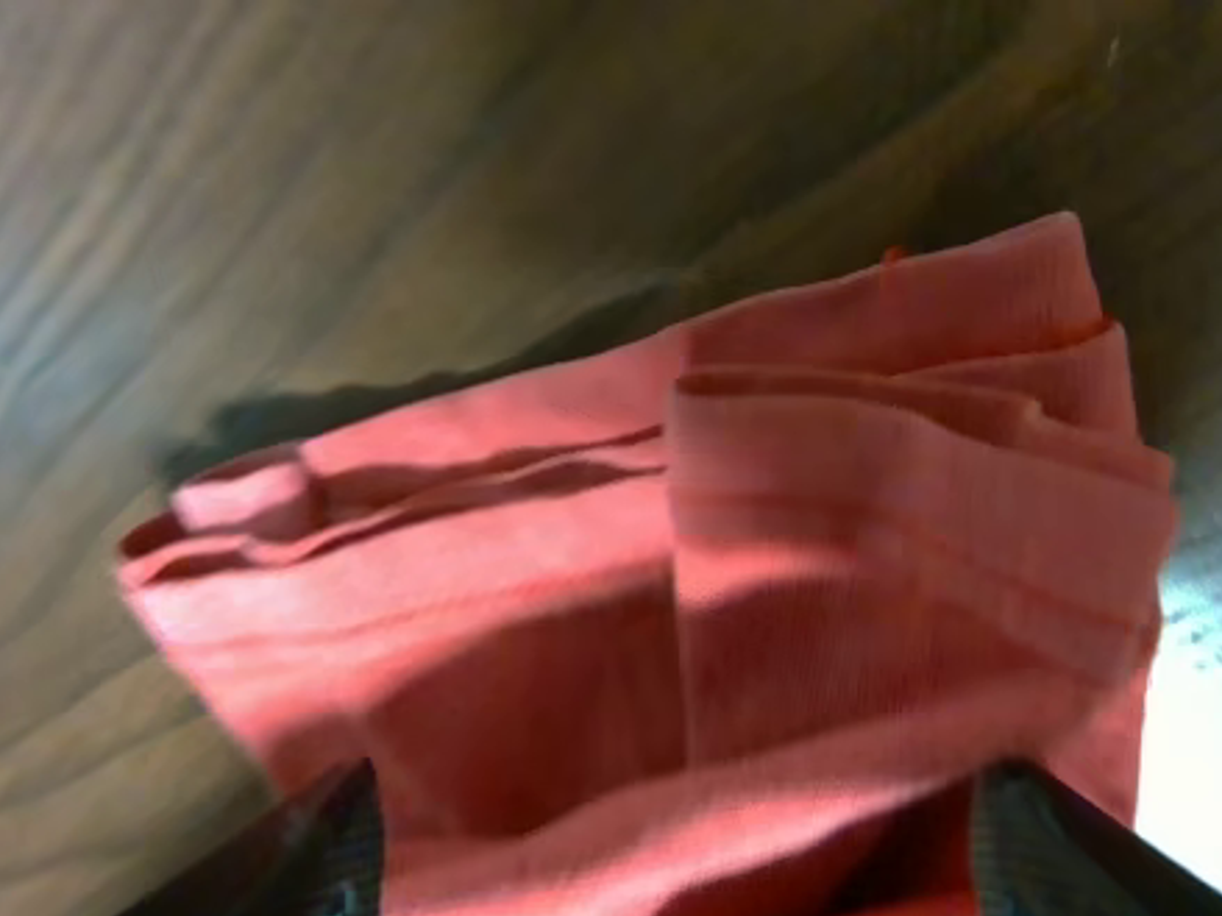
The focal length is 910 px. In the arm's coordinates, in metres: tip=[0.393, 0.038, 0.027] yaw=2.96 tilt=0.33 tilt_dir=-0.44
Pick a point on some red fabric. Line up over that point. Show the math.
Red fabric: at (694, 586)
Going straight down, the gripper lands at: (699, 766)
Offset right in the picture ≈ -0.003 m
Offset up in the picture ≈ 0.019 m
Picture right, in the arm's axes = (cos(yaw), sin(yaw)) = (cos(2.96), sin(2.96)) = (-0.984, 0.181)
Picture up, in the arm's axes = (-sin(yaw), cos(yaw)) = (-0.181, -0.984)
Move = offset right × picture right + offset up × picture up = -0.003 × (-0.984, 0.181) + 0.019 × (-0.181, -0.984) = (0.000, -0.019) m
Target = tip + move = (0.393, 0.038) + (0.000, -0.019) = (0.393, 0.019) m
Length of the move = √(0.000² + (-0.019)²) = 0.019 m
Lined up already (within 0.02 m)? 0.019 < 0.02, so yes
